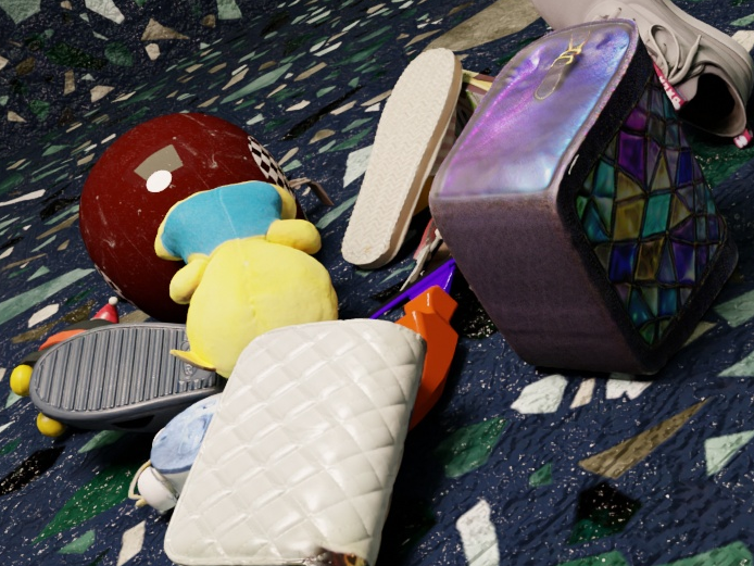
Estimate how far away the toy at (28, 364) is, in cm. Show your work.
Edges: (113, 297), (45, 436)
True size across the view ≈ 15.6 cm
Size in pixels = sqrt((113 - 45)^2 + (436 - 297)^2) = 155 px
Focal length ≈ 1000 px
Depth = focal length * true size / size in pixels = 1000 * 15.6 / 155 = 100.6 cm
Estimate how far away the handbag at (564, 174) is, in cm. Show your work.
Edges: (504, 66), (654, 374)
True size across the view ≈ 25.2 cm
Size in pixels = sqrt((654 - 504)^2 + (374 - 66)^2) = 343 px
Depth = focal length * true size / size in pixels = 1000 * 25.2 / 343 = 73.5 cm
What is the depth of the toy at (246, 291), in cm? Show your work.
Edges: (181, 199), (230, 376)
True size across the view ≈ 16.1 cm
Size in pixels = sqrt((230 - 181)^2 + (376 - 199)^2) = 184 px
Depth = focal length * true size / size in pixels = 1000 * 16.1 / 184 = 87.5 cm
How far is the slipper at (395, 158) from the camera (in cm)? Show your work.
Edges: (442, 47), (374, 268)
True size across the view ≈ 24.9 cm
Size in pixels = sqrt((442 - 374)^2 + (268 - 47)^2) = 231 px
Depth = focal length * true size / size in pixels = 1000 * 24.9 / 231 = 107.8 cm
